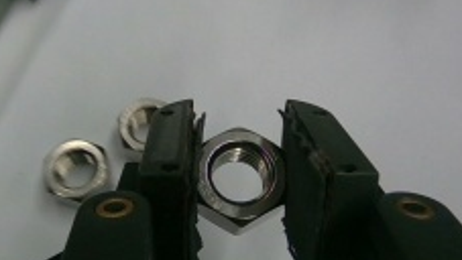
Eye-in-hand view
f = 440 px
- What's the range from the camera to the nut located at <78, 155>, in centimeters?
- Approximately 15.5cm.
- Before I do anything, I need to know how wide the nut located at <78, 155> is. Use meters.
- Maybe 0.020m.
